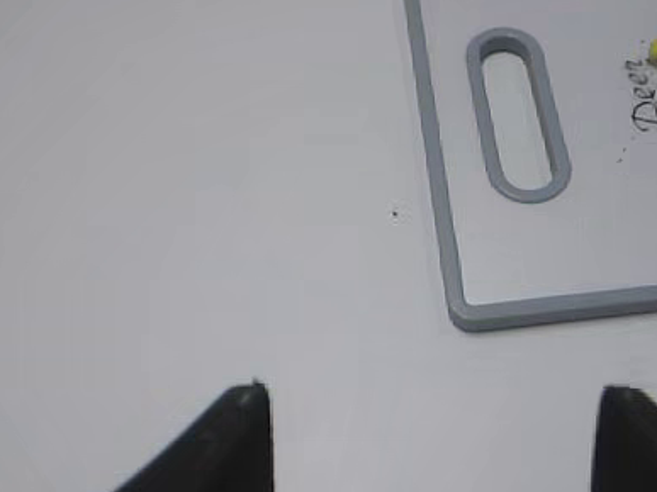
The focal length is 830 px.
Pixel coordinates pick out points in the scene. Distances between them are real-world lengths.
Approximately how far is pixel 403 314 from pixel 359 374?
0.033m

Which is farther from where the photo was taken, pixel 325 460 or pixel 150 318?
pixel 150 318

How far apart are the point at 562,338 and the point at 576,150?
0.320ft

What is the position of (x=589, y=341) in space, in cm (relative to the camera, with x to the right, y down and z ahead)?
(11.2, 4.1, 35.0)

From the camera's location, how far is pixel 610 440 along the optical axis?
0.106 meters

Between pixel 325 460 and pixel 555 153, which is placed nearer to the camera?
pixel 325 460

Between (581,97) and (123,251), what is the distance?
235mm

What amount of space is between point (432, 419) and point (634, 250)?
0.119 m

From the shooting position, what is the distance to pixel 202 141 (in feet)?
1.414

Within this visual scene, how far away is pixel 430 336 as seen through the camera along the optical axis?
361mm

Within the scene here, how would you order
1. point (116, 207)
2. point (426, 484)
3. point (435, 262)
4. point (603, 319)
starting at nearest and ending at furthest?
point (426, 484) → point (603, 319) → point (435, 262) → point (116, 207)

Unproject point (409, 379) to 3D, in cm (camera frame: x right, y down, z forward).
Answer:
(3.4, 5.6, 35.2)

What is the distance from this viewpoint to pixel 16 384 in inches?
14.76

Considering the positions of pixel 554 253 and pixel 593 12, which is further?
pixel 593 12

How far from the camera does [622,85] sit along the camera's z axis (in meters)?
0.409

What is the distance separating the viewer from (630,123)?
397mm

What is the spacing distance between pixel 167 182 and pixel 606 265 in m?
0.215

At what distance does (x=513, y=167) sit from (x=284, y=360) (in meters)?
0.143

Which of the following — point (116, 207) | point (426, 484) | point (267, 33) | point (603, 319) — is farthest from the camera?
point (267, 33)

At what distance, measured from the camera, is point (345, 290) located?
0.377 m

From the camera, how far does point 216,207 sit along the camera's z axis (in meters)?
0.409

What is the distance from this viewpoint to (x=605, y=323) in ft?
1.160

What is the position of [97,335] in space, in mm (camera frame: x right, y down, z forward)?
(-100, 39, 382)
